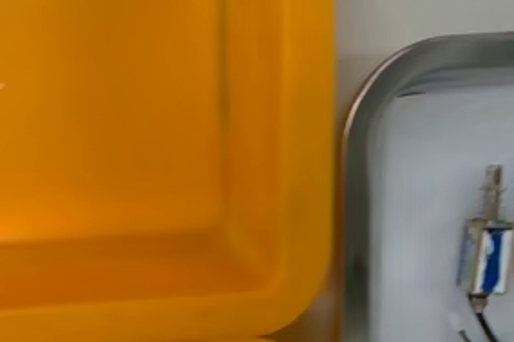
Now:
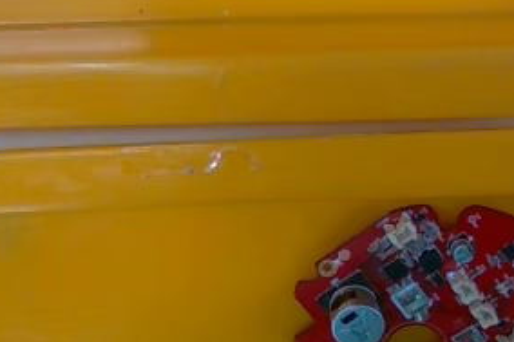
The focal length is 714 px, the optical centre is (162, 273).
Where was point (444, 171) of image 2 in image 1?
out of view
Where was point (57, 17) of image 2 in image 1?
out of view
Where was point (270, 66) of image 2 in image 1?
out of view
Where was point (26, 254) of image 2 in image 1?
out of view
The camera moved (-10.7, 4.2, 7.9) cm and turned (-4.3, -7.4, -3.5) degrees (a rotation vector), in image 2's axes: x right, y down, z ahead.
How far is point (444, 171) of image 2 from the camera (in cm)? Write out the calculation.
Same point in image 1: out of view, so can't triangulate
Depth by eye ≈ 16.1 cm
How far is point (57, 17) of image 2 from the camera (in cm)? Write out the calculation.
Same point in image 1: out of view, so can't triangulate
Depth by eye ≈ 21.3 cm
